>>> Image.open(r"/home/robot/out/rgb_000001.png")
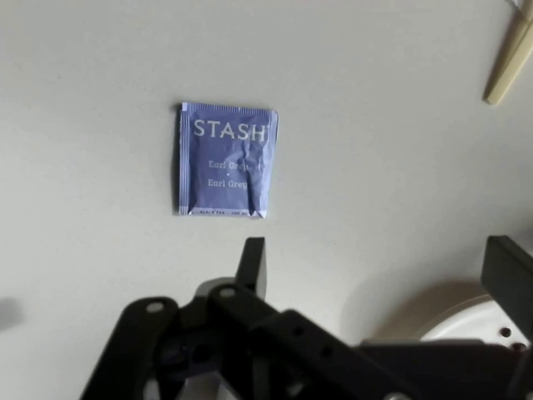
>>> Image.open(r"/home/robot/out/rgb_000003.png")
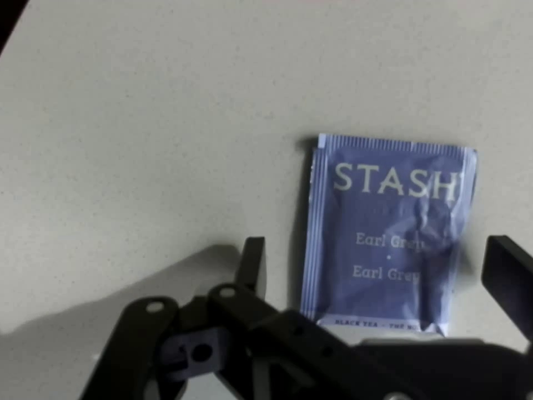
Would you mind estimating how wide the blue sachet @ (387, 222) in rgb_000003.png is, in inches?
To fit around the blue sachet @ (387, 222) in rgb_000003.png, the fingers should spread 2.4 inches.
